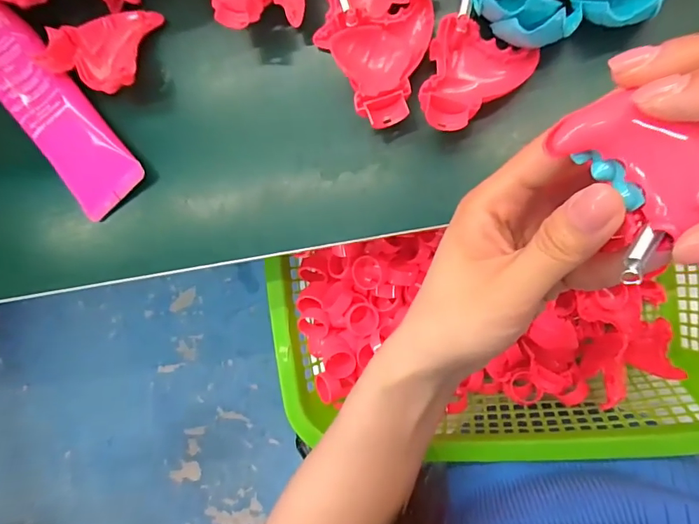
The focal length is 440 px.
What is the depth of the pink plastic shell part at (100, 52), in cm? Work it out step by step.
Opposite edges: (46, 27), (159, 27)
Real size ~ 7.2 cm
Apparent size = 159 - 46 = 113 px
Depth = focal length * real size / apparent size = 440 * 7.2 / 113 = 28.0 cm
